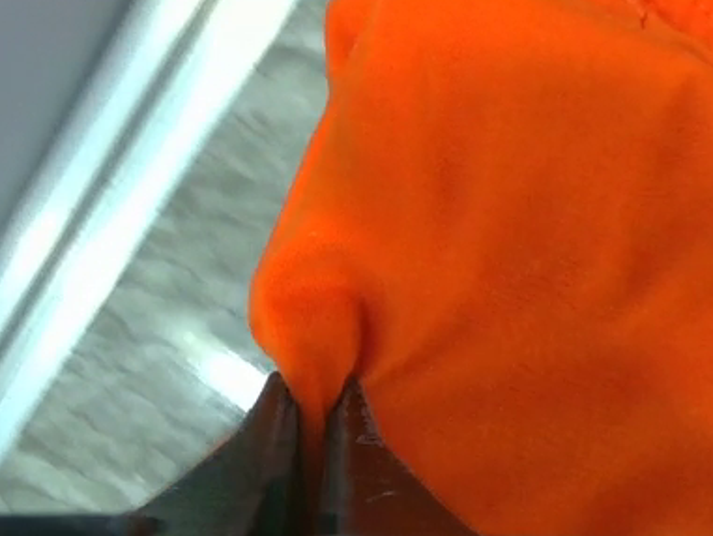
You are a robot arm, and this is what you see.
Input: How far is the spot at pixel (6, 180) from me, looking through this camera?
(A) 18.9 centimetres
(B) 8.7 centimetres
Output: (A)
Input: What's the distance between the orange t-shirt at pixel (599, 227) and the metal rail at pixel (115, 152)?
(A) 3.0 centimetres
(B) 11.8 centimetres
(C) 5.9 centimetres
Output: (B)
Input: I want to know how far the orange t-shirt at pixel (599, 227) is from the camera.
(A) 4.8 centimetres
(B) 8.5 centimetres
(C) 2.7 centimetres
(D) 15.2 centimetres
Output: (D)
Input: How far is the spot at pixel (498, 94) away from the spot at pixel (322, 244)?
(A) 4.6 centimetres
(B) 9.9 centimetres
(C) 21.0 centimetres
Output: (A)
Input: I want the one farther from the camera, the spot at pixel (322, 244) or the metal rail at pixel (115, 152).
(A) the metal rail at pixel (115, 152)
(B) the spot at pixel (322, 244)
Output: (A)
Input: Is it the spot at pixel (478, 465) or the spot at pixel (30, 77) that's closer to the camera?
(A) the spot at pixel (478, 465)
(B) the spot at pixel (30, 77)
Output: (A)
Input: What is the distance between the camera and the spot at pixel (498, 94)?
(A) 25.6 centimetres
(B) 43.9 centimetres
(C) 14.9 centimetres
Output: (C)
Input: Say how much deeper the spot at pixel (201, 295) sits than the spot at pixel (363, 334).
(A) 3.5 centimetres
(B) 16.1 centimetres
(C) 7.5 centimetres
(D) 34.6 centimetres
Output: (A)
